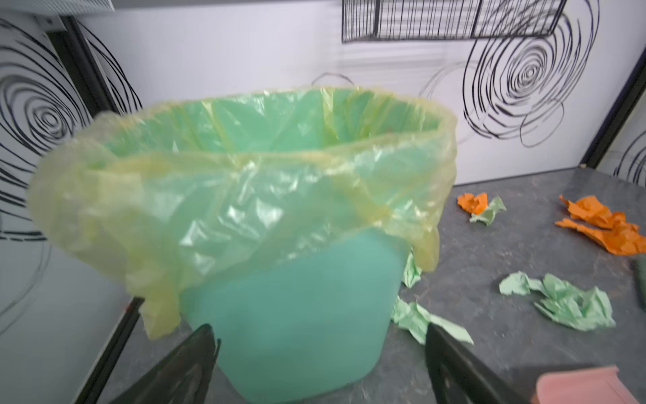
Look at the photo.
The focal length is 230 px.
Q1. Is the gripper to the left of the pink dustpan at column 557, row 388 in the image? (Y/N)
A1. Y

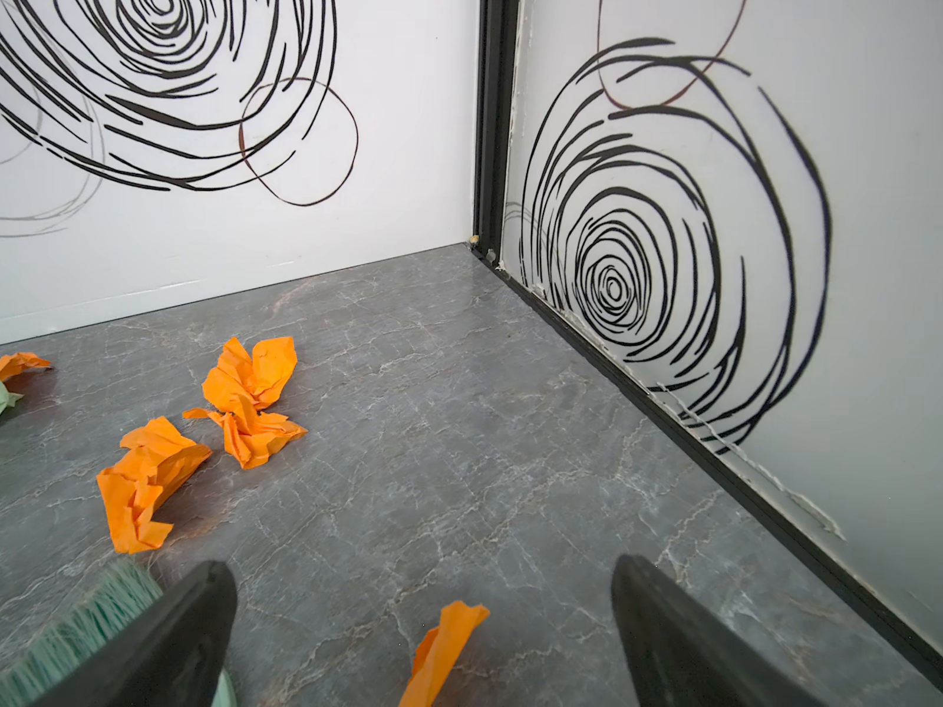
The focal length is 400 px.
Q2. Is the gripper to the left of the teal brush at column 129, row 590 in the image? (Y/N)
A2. N

